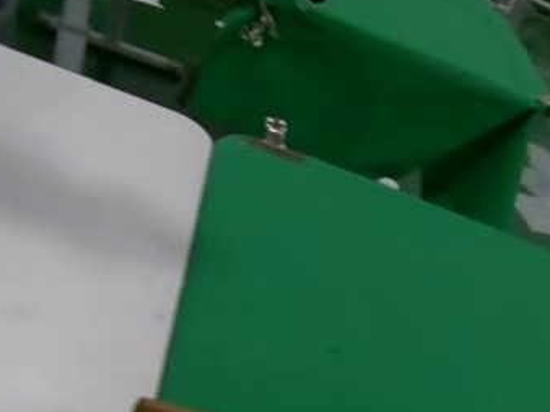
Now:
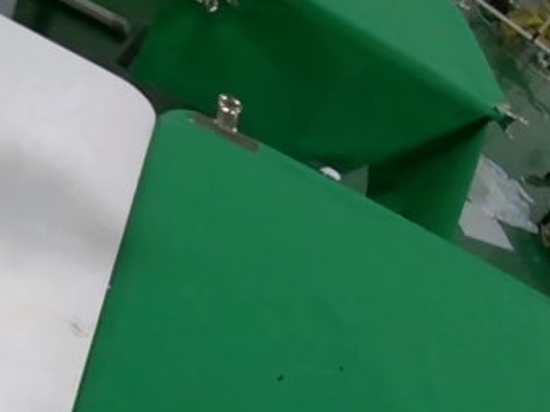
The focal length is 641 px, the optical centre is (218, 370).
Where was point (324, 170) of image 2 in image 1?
[379, 178]
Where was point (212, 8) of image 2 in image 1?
[257, 43]
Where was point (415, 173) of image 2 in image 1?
[465, 171]
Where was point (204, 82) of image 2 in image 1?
[253, 108]
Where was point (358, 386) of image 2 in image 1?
[407, 356]
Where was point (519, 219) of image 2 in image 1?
out of view
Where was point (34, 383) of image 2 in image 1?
[128, 361]
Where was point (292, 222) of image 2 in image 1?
[338, 221]
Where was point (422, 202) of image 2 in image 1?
[474, 198]
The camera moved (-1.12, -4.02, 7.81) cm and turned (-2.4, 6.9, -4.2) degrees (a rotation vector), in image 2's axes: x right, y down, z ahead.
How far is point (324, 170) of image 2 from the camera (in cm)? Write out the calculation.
Same point in image 1: (379, 178)
Lens distortion: small
Corrected for the turn = (379, 178) rotated by (2.4, -6.9, 4.2) degrees = (315, 163)
Disparity in x = 315 - 324 = -9 px, too small to triangulate
Depth ~ 122.2 cm
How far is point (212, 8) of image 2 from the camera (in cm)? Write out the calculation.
Same point in image 1: (257, 43)
Lens distortion: small
Corrected for the turn = (257, 43) rotated by (2.4, -6.9, 4.2) degrees = (205, 10)
Disparity in x = 205 - 212 = -7 px, too small to triangulate
Depth ~ 98.6 cm
